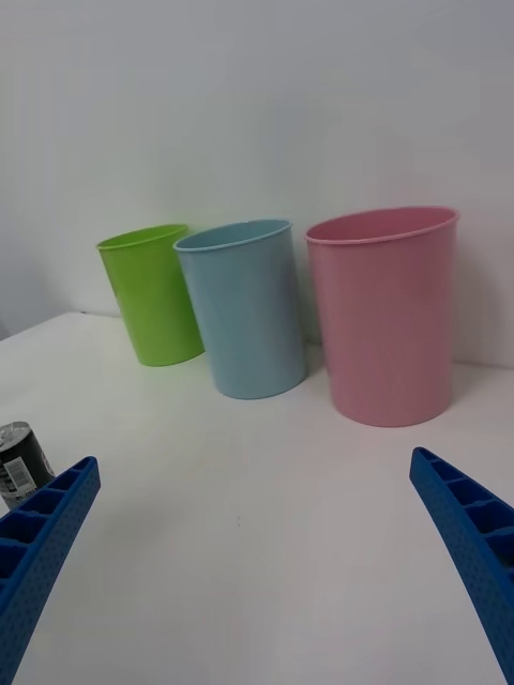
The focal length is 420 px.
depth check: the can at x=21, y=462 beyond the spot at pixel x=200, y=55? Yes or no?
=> no
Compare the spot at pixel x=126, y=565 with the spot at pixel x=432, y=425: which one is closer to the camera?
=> the spot at pixel x=126, y=565
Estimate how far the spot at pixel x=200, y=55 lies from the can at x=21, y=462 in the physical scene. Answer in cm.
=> around 60.1 cm
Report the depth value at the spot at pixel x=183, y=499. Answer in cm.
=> around 44.4 cm
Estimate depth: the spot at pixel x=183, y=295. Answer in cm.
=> around 72.5 cm
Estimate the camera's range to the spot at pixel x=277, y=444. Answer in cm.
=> around 49.9 cm
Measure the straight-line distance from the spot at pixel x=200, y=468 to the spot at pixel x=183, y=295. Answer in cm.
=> around 33.4 cm
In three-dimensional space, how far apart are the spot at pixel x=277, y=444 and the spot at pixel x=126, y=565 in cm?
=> around 20.5 cm
